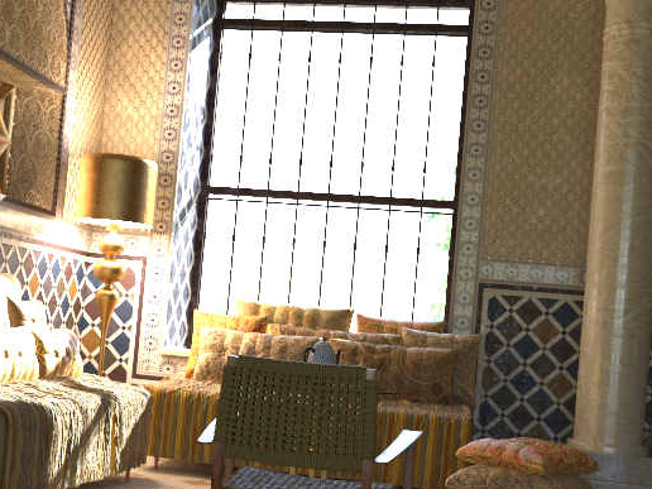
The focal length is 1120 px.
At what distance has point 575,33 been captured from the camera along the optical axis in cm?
1085

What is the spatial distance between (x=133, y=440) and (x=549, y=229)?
445 cm

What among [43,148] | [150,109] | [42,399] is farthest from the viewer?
[150,109]

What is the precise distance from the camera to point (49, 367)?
8.34 m

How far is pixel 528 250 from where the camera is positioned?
35.2 feet

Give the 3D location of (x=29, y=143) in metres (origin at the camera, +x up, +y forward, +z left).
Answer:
(0.92, 10.03, 2.69)

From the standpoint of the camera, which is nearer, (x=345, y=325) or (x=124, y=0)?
(x=345, y=325)

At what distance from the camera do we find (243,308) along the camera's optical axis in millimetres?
10811

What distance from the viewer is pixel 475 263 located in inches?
424

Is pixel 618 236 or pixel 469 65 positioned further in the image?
pixel 469 65

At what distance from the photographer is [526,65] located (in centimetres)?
1090

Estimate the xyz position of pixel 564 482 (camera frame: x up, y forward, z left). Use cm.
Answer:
(-174, 827, -173)

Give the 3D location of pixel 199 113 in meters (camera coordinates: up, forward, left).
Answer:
(1.40, 11.91, 1.36)

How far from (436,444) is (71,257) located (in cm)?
401

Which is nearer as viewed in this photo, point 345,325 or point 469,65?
point 345,325

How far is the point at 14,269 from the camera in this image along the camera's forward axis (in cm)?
950

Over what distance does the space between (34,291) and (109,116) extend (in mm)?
2301

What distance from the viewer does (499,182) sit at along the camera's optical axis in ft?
35.5

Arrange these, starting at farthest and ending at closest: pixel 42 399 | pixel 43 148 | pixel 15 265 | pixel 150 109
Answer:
pixel 150 109, pixel 43 148, pixel 15 265, pixel 42 399

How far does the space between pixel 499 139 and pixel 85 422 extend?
5.14 m

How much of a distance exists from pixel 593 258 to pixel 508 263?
3.41ft

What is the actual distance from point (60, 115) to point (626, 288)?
5.28 metres

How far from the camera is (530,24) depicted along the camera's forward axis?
10.9 meters
